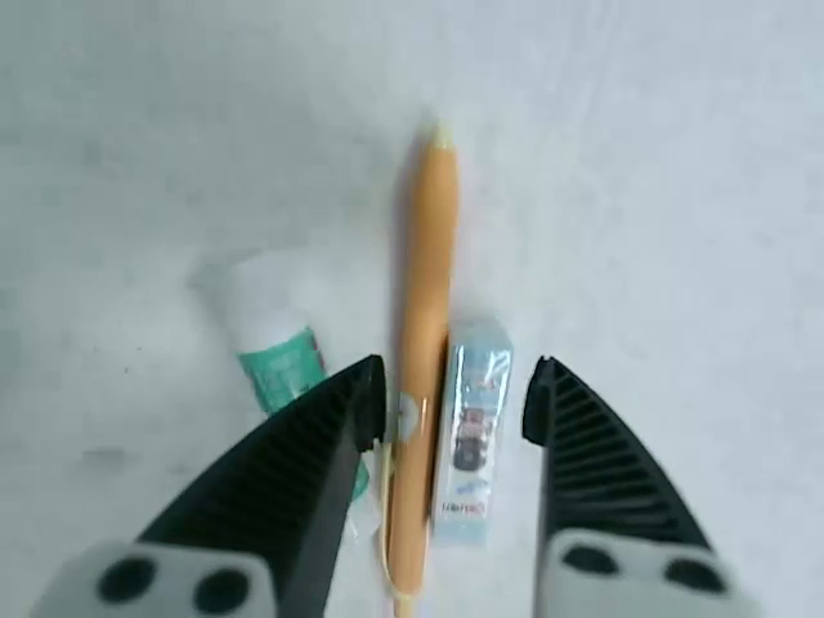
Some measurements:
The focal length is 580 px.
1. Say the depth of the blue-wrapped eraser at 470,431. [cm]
15.2 centimeters.
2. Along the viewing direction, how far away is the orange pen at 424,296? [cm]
14.9 centimeters.
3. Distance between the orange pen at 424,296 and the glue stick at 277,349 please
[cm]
4.2 centimeters.
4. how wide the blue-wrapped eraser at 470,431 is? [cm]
1.5 centimeters.
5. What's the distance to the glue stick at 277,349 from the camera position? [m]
0.155 meters.
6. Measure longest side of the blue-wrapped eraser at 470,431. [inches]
2.4 inches.
